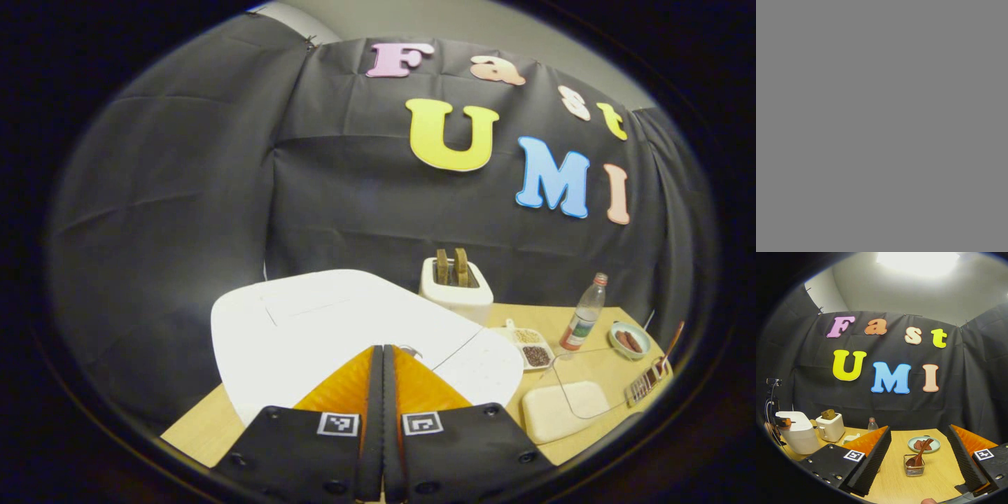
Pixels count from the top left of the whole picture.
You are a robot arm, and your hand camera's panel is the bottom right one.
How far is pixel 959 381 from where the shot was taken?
94.7 centimetres

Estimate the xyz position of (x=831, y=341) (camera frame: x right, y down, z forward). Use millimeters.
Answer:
(-590, -431, 1091)

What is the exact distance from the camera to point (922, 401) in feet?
3.21

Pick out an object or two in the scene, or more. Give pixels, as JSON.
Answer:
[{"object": "counter", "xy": [939, 476]}, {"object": "chopstick holder", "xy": [914, 468]}]

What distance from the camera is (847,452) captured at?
75mm

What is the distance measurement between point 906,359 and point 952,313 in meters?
1.89

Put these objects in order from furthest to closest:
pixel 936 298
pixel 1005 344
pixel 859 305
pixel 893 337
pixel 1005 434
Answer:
pixel 859 305 > pixel 936 298 > pixel 893 337 > pixel 1005 344 > pixel 1005 434

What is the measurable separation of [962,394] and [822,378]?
142.2 cm

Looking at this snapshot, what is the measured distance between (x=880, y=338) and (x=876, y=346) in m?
0.11

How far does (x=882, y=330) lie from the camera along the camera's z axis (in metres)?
1.11

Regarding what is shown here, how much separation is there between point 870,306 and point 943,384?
2.75m

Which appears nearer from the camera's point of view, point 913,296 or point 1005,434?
point 1005,434

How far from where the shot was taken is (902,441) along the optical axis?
646 mm

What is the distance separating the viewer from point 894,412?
975 millimetres

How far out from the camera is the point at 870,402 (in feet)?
3.28

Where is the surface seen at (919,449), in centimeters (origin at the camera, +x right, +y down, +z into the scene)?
(17.4, 46.2, 49.4)

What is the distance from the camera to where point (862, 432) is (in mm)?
785

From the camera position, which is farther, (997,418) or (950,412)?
(950,412)
